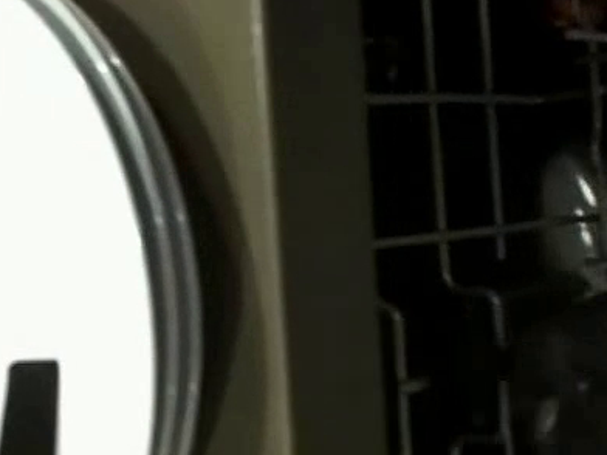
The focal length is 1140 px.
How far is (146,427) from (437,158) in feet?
0.884

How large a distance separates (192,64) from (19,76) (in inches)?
1.67

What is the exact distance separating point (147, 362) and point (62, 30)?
0.083 meters

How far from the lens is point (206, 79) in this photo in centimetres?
27.1

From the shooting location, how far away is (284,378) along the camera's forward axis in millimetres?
264

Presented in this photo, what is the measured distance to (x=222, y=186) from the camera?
270mm

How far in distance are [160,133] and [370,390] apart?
3.29 inches

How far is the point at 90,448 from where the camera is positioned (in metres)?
0.264

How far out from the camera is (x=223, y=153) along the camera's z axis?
0.270 m

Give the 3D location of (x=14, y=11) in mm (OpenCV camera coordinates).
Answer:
(-70, -53, 272)

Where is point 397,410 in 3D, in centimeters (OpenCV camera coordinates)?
(3.4, 7.0, 44.1)

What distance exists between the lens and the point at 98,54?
27.1 cm

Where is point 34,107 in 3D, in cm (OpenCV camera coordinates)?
(-6.5, -2.9, 26.9)

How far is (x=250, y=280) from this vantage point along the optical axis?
0.879 feet

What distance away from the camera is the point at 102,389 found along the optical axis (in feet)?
0.854

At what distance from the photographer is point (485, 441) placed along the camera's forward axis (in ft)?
1.614
